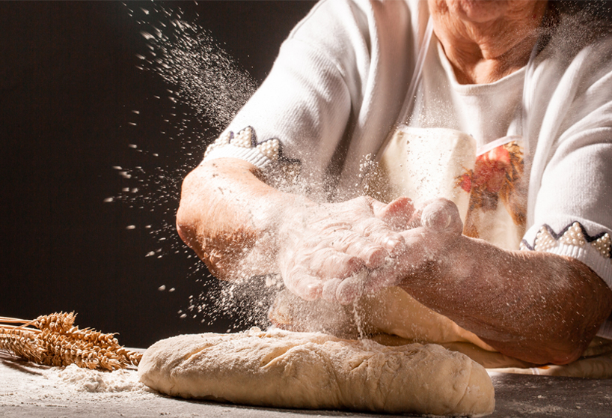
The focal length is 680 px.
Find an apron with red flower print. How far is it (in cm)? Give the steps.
Location: (458, 180)
Edges: (383, 151), (525, 205)
Size in pixels = sqrt((525 - 383)^2 + (205 - 151)^2) = 152 px
Physical size ≈ 23.0 cm
Depth = focal length * physical size / size in pixels = 680 * 23.0 / 152 = 102.9 cm
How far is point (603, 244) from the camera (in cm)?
92.6
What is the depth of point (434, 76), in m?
1.101
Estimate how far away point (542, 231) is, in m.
0.948
